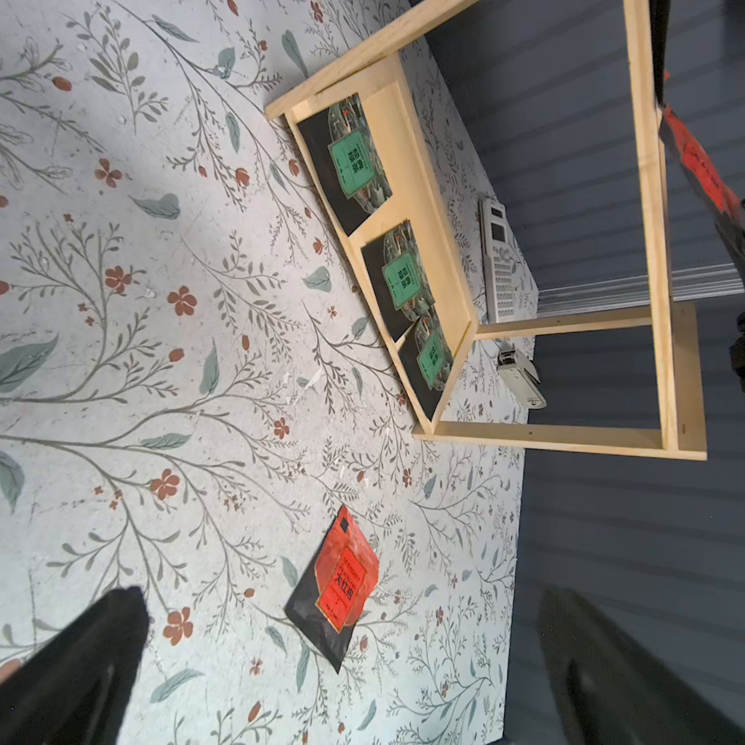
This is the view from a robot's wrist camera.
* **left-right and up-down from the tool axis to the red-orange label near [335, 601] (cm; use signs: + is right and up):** (-0.1, -20.7)
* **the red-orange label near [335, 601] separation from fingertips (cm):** 25.7
